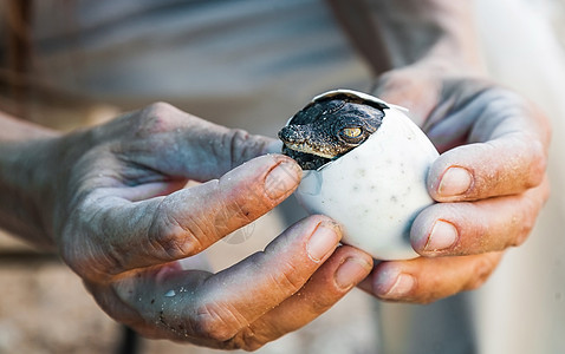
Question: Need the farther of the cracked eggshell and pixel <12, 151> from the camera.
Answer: pixel <12, 151>

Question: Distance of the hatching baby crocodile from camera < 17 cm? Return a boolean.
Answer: false

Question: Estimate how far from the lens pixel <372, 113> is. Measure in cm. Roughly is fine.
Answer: ~37 cm

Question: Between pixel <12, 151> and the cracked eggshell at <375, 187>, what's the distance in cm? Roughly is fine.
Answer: ~20 cm

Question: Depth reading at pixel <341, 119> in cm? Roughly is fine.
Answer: ~36 cm

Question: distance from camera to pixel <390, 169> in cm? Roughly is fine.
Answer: ~36 cm

